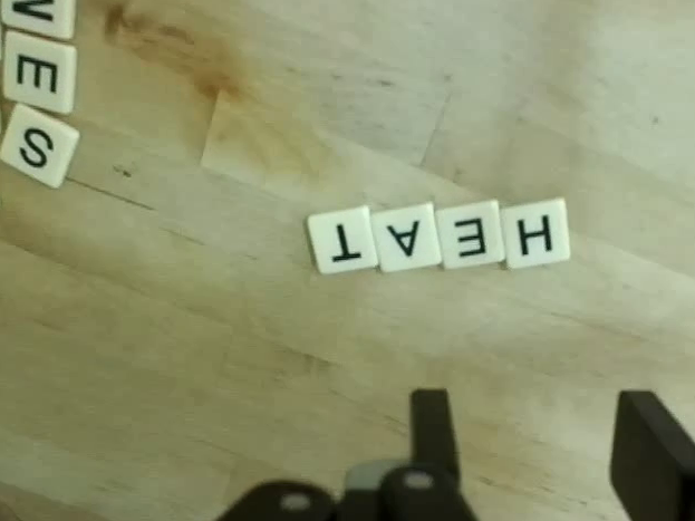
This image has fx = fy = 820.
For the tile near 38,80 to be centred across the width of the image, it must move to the right.
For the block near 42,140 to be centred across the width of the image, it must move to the right.
